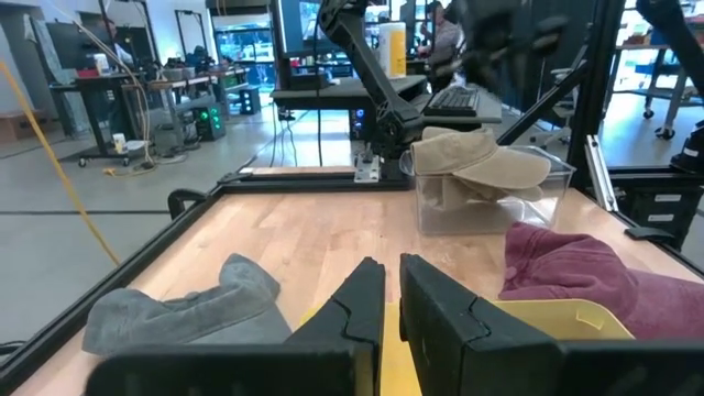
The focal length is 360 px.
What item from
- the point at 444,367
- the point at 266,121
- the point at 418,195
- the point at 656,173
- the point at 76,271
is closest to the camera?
the point at 444,367

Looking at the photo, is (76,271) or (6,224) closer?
(76,271)

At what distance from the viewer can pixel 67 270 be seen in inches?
78.61

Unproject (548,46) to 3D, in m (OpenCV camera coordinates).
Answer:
(0.267, -0.214, 0.488)

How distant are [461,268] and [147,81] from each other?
14.089 ft

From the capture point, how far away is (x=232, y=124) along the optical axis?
209.80 inches

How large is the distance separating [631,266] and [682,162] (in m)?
0.461

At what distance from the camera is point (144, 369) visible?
3.5 centimetres

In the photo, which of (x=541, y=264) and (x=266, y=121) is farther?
(x=266, y=121)

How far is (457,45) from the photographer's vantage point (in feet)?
1.682

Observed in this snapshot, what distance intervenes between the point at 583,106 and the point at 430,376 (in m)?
0.761

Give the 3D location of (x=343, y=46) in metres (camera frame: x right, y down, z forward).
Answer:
(-0.022, -0.308, 0.705)

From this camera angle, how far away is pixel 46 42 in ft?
11.501

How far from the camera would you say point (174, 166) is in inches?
146.10

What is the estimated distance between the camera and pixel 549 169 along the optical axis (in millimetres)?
486

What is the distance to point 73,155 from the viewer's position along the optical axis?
4051 mm

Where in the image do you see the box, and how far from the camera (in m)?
(487, 207), 0.541 m

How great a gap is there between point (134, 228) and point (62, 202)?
40.30 inches
